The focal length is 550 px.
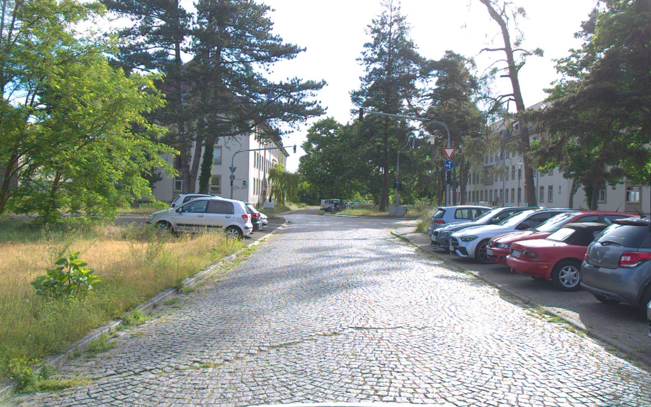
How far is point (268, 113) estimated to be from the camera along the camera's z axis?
36623mm

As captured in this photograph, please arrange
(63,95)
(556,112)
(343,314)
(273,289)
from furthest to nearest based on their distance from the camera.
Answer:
(556,112)
(63,95)
(273,289)
(343,314)

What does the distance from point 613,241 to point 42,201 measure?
15.4 meters

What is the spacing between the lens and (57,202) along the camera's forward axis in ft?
65.8

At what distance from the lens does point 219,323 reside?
23.5ft

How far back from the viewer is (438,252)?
60.6 ft

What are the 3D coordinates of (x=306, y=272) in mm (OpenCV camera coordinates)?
(-538, 1495, 11913)

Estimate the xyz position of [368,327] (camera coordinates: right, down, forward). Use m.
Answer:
(0.46, 1.51, 6.81)

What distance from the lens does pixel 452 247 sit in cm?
1581

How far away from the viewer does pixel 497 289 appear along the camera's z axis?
10982 millimetres

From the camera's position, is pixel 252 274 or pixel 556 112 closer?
pixel 252 274

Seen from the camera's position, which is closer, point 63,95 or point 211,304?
point 211,304

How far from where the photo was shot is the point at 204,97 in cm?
3971

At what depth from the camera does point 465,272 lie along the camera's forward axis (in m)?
13.5

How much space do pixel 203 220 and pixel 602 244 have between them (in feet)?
45.5

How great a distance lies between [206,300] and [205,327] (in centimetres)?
212

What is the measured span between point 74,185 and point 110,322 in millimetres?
13763

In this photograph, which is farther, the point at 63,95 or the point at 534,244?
the point at 63,95

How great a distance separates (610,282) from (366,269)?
569 cm

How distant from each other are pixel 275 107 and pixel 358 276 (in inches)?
1025

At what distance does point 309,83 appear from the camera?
40574 millimetres

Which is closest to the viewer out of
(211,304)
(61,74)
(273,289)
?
(211,304)

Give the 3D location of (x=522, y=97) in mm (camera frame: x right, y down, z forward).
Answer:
(13381, -6811, 38157)
